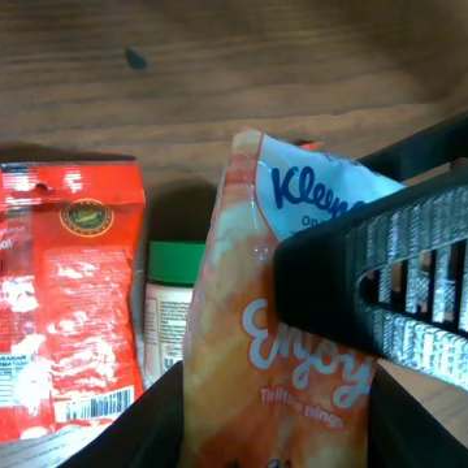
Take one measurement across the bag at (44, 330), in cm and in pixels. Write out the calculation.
Real size: about 15.3 cm
Opposite edges: (26, 165), (55, 430)
Apparent size = sqrt((55 - 26)^2 + (430 - 165)^2) = 267 px
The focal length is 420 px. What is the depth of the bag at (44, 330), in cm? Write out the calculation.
Distance = focal length * real size / apparent size = 420 * 15.3 / 267 = 24.1 cm
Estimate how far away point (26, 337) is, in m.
0.229
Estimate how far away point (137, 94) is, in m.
0.278
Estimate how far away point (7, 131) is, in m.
0.250
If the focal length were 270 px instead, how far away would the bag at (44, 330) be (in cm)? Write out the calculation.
Distance = focal length * real size / apparent size = 270 * 15.3 / 267 = 15.5 cm
